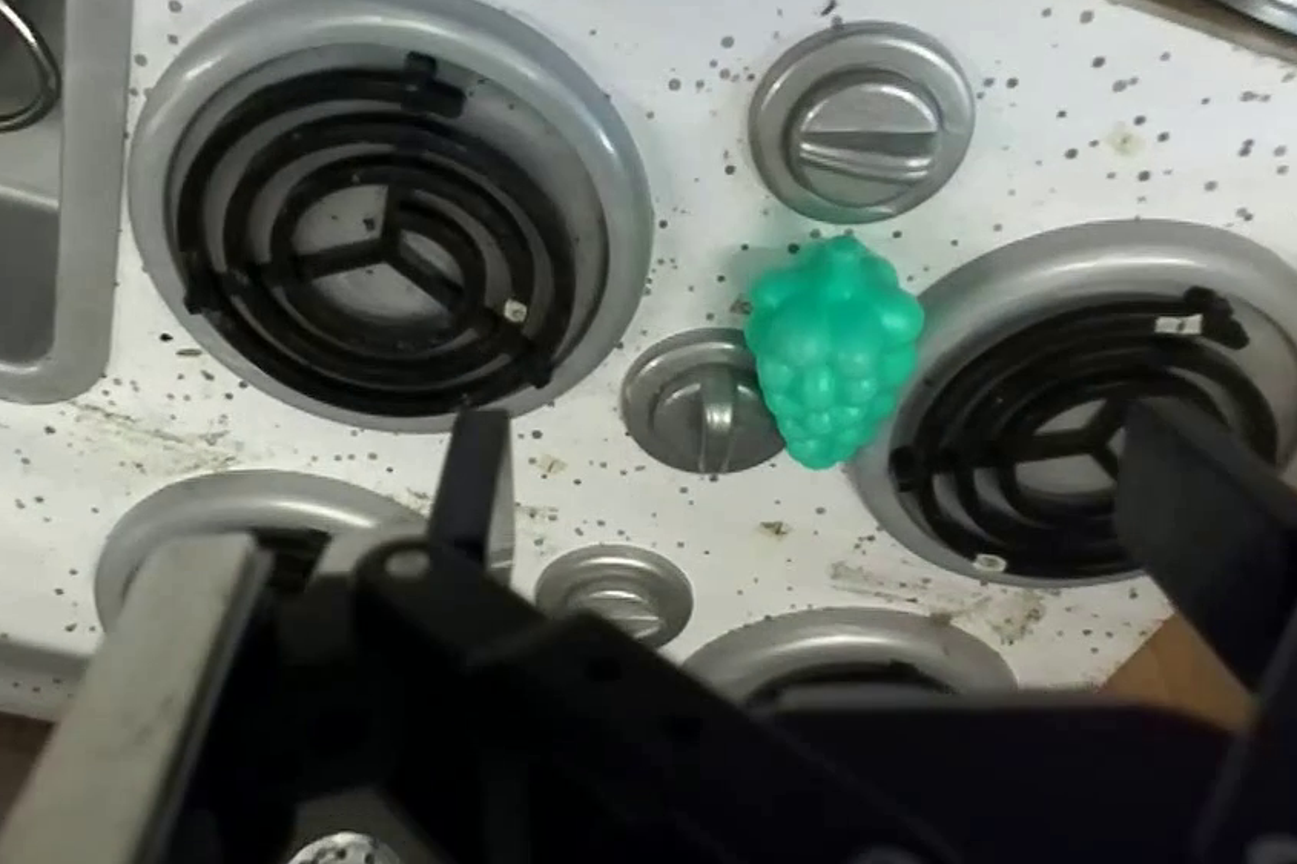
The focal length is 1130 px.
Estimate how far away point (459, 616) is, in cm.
10.5
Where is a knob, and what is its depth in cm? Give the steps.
Location: (861, 115)
Edge pixels: (751, 122), (972, 122)
Span in pixels = 972 - 751 = 221 px
Physical span ≈ 5.2 cm
Depth = focal length · physical span / span in pixels = 1130 · 5.2 / 221 = 26.6 cm
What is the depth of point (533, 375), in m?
0.30
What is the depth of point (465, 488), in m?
0.13
